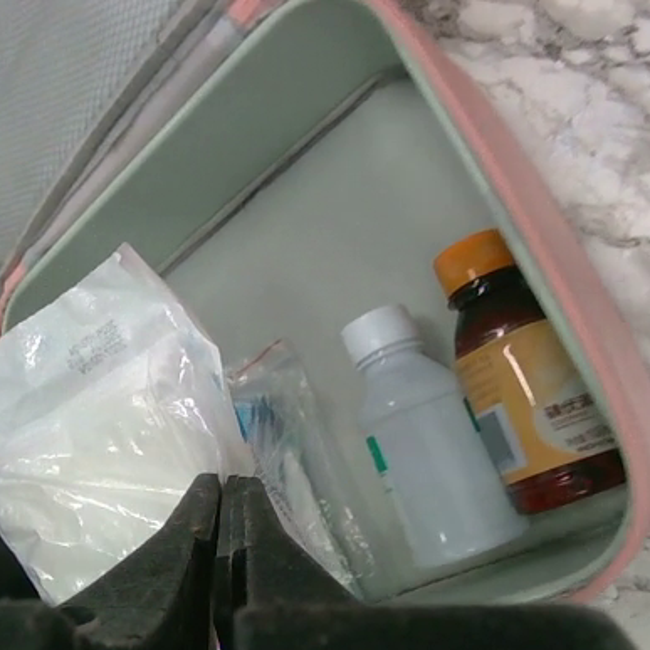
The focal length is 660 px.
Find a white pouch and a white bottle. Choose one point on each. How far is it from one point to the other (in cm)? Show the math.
White pouch: pixel (79, 427), depth ≈ 16.6 cm
White bottle: pixel (442, 479), depth ≈ 23.9 cm
Difference in the image plane ≈ 11.4 cm
Depth difference = 23.9 − 16.6 = 7.3 cm
Total distance = √(difference in the image plane² + depth difference²) = √(11.4² + 7.3²) = 13.5 cm
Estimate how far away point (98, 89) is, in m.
0.271
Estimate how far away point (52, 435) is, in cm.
16.9
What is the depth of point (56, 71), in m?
0.288
